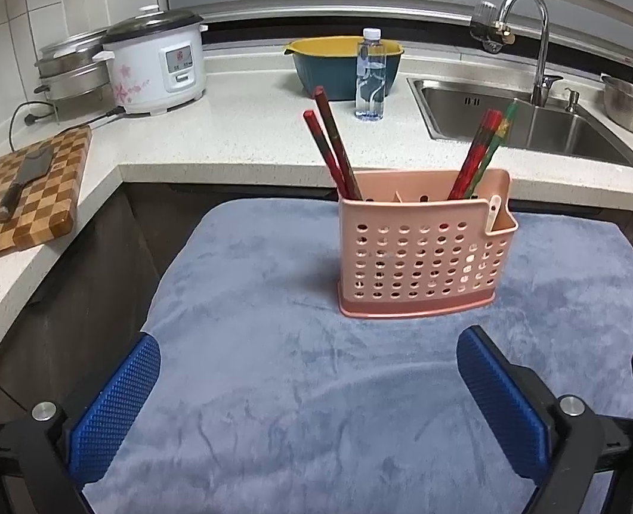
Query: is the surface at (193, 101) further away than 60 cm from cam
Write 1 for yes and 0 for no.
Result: 1
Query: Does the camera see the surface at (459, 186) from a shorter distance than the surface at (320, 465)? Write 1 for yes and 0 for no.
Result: 0
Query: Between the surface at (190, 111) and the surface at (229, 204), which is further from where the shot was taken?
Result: That's the surface at (190, 111).
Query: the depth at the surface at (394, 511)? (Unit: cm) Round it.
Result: About 24 cm.
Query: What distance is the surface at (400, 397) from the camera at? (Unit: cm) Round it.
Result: Maybe 32 cm.
